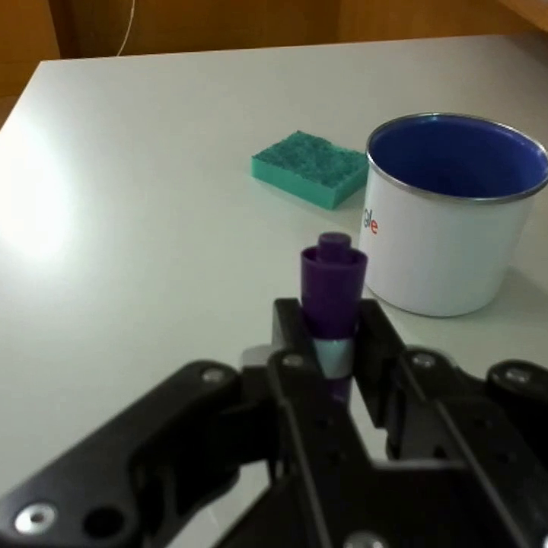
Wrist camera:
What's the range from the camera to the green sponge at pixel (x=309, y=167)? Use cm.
The green sponge at pixel (x=309, y=167) sits about 45.7 centimeters away.
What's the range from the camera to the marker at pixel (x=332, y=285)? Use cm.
The marker at pixel (x=332, y=285) sits about 15.4 centimeters away.
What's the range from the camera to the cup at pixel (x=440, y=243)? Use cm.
The cup at pixel (x=440, y=243) sits about 30.9 centimeters away.
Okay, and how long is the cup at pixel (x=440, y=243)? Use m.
Probably 0.130 meters.
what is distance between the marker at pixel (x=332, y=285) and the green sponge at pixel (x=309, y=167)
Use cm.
Roughly 31.9 centimeters in a straight line.
